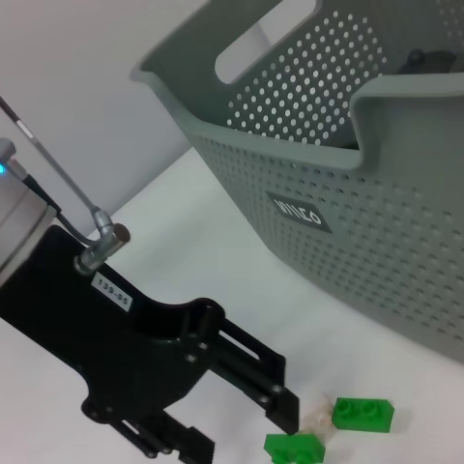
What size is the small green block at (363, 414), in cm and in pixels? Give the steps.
Real size: about 3.2 cm
Opposite edges: (333, 413), (392, 416)
Size in the image = sqrt((392 - 333)^2 + (416 - 413)^2) = 59 px
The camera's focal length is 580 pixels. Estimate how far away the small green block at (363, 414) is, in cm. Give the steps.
Distance from the camera = focal length * real size / size in the image = 580 * 3.2 / 59 = 31.5 cm
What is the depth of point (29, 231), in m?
0.263
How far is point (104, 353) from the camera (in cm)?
28.4
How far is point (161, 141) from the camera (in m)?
0.804
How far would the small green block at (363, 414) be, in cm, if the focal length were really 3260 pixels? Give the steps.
Distance from the camera = focal length * real size / size in the image = 3260 * 3.2 / 59 = 176.8 cm
